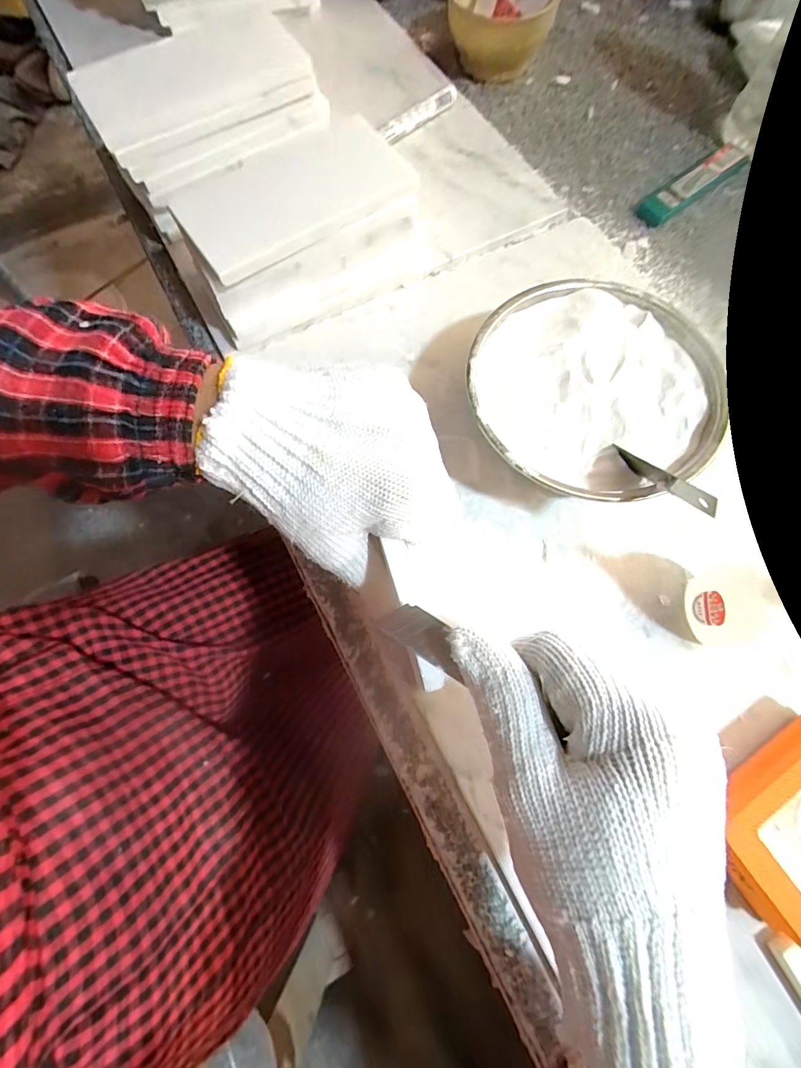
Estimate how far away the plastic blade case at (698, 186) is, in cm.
39.1
